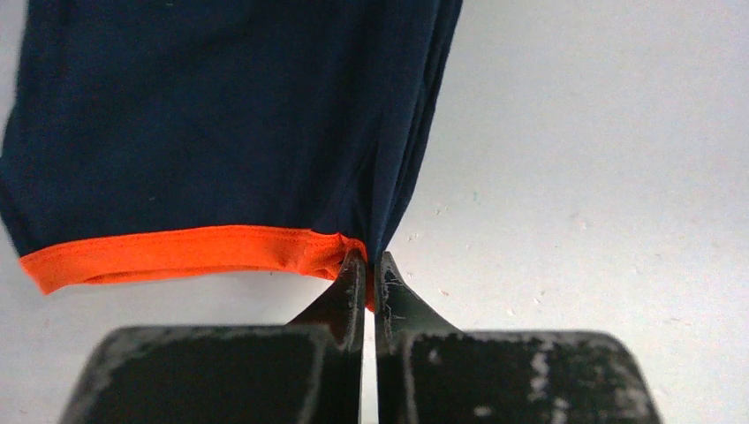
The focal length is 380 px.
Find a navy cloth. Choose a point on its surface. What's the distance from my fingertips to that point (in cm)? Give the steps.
Where the fingertips would meet: at (373, 261), depth ≈ 14.9 cm
Navy cloth: at (227, 112), depth ≈ 17.3 cm
Forward = object depth − fingertip depth = 17.3 − 14.9 = 2.4 cm
Right of the fingertips ≈ -6.7 cm
Down from the fingertips ≈ -6.5 cm
Straight-line distance = √(forward² + right² + down²) = √(2.4² + (-6.7)² + (-6.5)²) = 9.6 cm
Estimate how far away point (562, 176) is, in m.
0.173
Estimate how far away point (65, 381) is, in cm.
20.5
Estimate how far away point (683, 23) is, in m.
0.159
